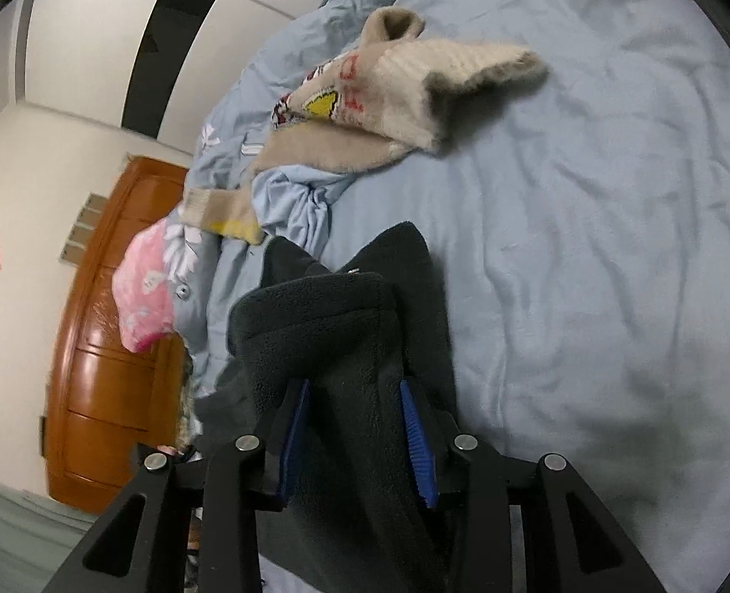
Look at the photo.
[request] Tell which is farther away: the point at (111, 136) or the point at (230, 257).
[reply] point at (111, 136)
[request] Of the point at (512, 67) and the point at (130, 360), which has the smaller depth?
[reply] point at (512, 67)
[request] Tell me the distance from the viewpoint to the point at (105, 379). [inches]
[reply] 34.1
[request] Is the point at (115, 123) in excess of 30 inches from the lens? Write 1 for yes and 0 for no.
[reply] 1
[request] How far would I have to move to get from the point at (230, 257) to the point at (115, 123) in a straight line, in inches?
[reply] 69.4
